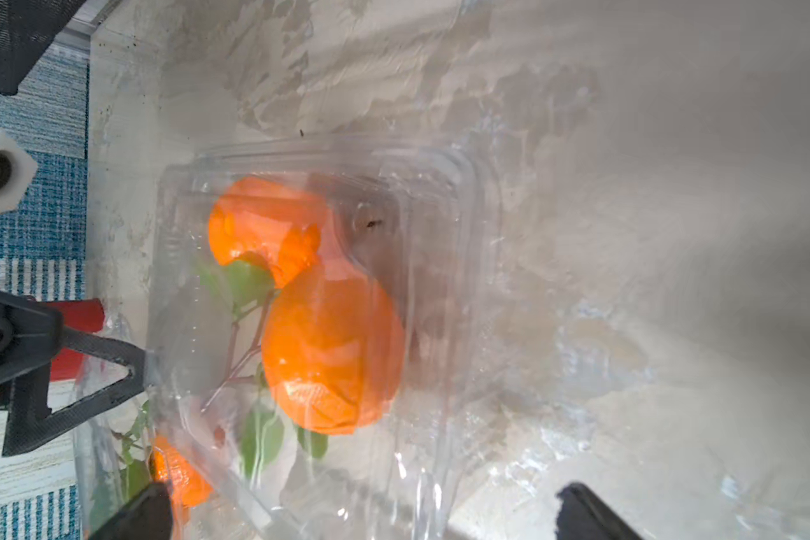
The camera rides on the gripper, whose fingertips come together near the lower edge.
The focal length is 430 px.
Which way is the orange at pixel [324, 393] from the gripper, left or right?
left

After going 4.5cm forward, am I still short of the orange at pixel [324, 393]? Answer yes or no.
yes

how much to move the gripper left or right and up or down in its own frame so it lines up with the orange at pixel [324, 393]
left 1.8cm and down 2.8cm

